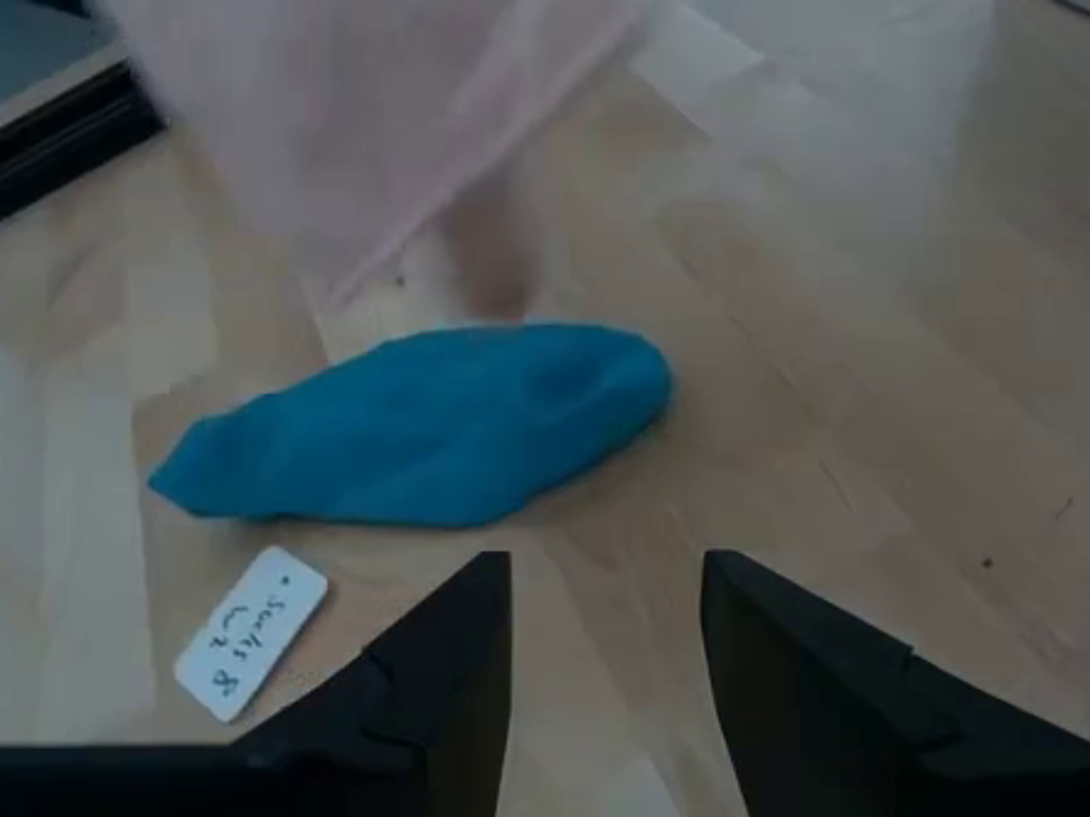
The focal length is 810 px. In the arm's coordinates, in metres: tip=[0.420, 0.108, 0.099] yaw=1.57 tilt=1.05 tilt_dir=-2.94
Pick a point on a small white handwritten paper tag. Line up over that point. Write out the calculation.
Small white handwritten paper tag: at (249, 631)
Spot straight below the gripper: (726, 788)
Gap right in the image ≈ -0.144 m
Gap up in the image ≈ 0.060 m
Image right, in the arm's axes = (cos(yaw), sin(yaw)) = (cos(1.57), sin(1.57)) = (0.001, 1.000)
Image up, in the arm's axes = (-sin(yaw), cos(yaw)) = (-1.000, 0.001)
Move = gap right × image right + gap up × image up = -0.144 × (0.001, 1.000) + 0.060 × (-1.000, 0.001) = (-0.060, -0.144) m
New position = tip + move = (0.420, 0.108) + (-0.060, -0.144) = (0.360, -0.036) m
Length of the move = √((-0.060)² + (-0.144)²) = 0.156 m
Lined up to begin with (within 0.02 m)? 0.156 ≥ 0.02, so no
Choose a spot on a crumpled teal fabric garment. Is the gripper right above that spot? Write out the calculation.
Crumpled teal fabric garment: at (414, 424)
Spot straight below the gripper: (726, 788)
Gap right in the image ≈ -0.081 m
Gap up in the image ≈ 0.115 m
Image right, in the arm's axes = (cos(yaw), sin(yaw)) = (cos(1.57), sin(1.57)) = (0.001, 1.000)
Image up, in the arm's axes = (-sin(yaw), cos(yaw)) = (-1.000, 0.001)
Move = gap right × image right + gap up × image up = -0.081 × (0.001, 1.000) + 0.115 × (-1.000, 0.001) = (-0.115, -0.081) m
New position = tip + move = (0.420, 0.108) + (-0.115, -0.081) = (0.305, 0.027) m
Length of the move = √((-0.115)² + (-0.081)²) = 0.141 m
Lined up (within 0.02 m)? 0.141 ≥ 0.02, so no
